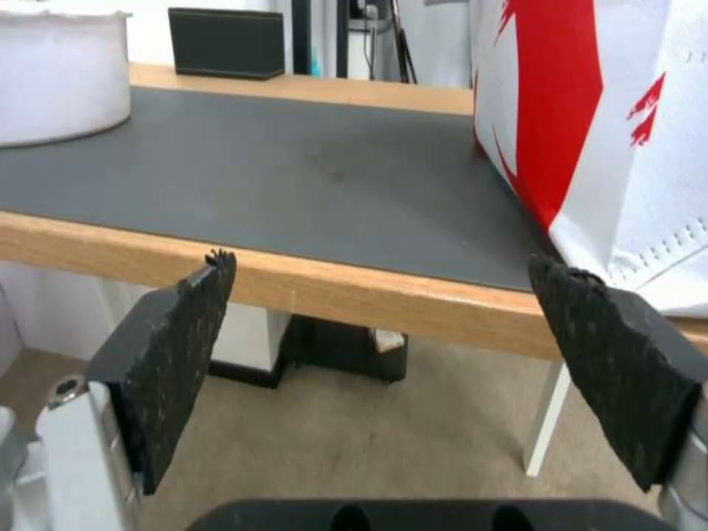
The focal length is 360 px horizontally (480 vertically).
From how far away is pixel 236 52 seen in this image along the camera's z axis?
0.721 m

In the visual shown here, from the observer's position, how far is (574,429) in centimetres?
116.3

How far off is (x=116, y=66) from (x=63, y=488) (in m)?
0.444

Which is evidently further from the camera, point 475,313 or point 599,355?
point 475,313

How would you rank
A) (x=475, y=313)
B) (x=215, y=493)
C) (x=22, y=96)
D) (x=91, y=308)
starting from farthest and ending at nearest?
(x=91, y=308) → (x=215, y=493) → (x=22, y=96) → (x=475, y=313)

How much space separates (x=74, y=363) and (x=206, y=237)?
1.399 m

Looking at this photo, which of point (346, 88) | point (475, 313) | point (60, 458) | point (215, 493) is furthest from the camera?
point (215, 493)

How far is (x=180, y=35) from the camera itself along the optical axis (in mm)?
723

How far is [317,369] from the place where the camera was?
4.192ft

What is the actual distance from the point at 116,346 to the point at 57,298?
149.0cm

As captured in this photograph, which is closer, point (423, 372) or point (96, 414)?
point (96, 414)

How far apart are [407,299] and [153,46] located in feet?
3.091

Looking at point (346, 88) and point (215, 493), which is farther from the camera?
point (215, 493)

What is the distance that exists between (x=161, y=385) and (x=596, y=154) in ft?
0.659

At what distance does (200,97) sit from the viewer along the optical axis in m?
0.584

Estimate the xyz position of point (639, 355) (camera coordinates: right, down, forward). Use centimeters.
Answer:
(6.5, 1.5, 8.2)

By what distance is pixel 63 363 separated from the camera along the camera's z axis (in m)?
1.283

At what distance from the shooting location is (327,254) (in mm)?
244

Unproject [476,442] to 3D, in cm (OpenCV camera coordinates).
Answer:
(36.9, 40.4, 110.2)

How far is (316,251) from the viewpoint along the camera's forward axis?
247 millimetres

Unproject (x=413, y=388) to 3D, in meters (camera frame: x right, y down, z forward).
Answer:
(0.196, 0.313, 1.244)

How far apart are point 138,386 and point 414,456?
107.8 centimetres

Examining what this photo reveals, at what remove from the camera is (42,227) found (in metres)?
0.265
